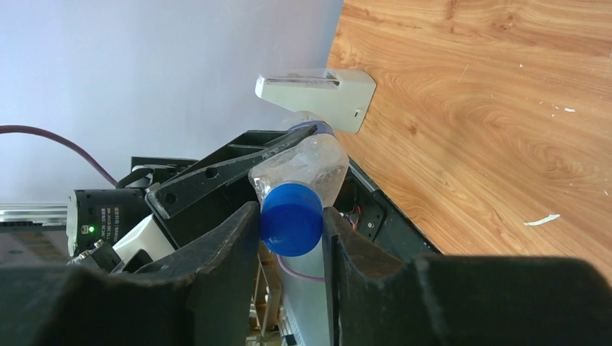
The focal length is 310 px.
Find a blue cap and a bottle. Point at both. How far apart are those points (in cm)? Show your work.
Blue cap: pixel (291, 209), depth ≈ 14.0 cm
Bottle: pixel (294, 185), depth ≈ 14.9 cm
Difference across the image ≈ 1.0 cm
Depth difference = 14.9 - 14.0 = 0.9 cm
Total distance = √(difference across the image² + depth difference²) = √(1.0² + 0.9²) = 1.3 cm
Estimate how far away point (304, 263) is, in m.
0.78
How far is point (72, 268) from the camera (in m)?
0.04
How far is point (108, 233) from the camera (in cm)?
25.4
